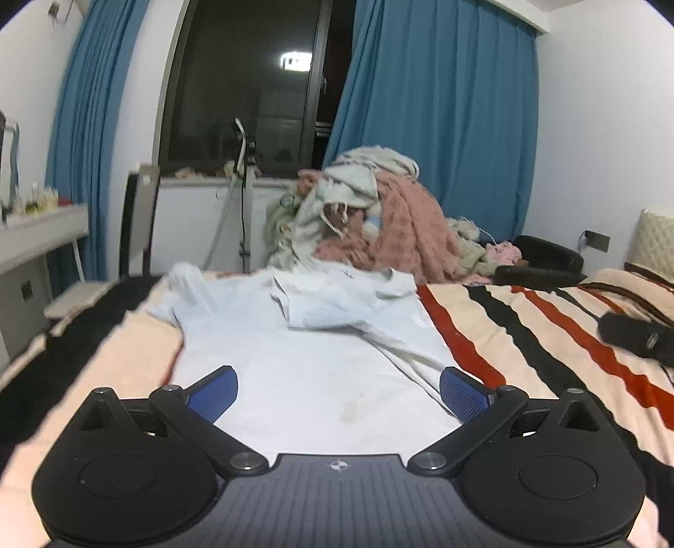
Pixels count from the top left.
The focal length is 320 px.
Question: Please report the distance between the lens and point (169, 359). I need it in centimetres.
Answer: Roughly 37.0 centimetres.

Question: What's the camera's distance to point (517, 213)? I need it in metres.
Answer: Roughly 1.872 metres.

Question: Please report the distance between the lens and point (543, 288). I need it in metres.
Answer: Roughly 1.203 metres.

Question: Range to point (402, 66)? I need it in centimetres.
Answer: Roughly 139.9 centimetres.

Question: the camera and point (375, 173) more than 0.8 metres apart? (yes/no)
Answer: Yes.

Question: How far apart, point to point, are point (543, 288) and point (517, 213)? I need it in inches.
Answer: Roughly 35.8 inches.

